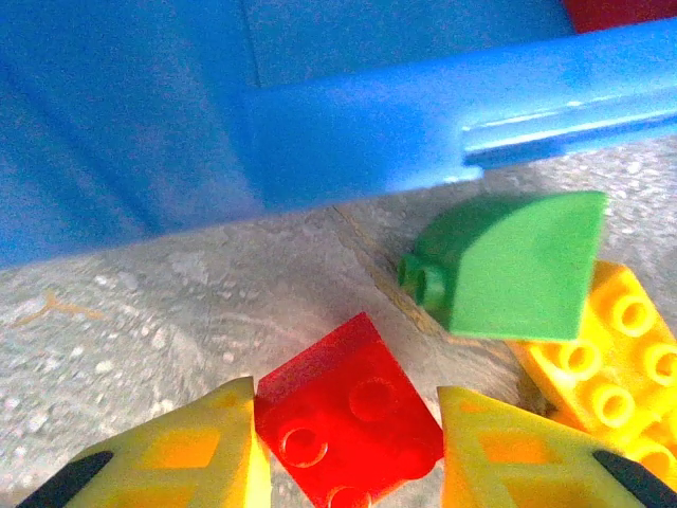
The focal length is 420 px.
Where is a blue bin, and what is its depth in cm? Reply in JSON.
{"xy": [250, 134], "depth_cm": 4.8}
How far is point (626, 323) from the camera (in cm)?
9.8
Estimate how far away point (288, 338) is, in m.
0.111
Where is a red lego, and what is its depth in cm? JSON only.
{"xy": [344, 418], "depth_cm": 8.2}
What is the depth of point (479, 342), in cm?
11.7
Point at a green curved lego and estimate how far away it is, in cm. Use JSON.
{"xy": [499, 269], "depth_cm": 8.2}
